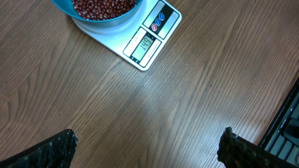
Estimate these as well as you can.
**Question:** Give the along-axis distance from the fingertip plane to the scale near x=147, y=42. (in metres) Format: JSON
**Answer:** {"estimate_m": 0.250}

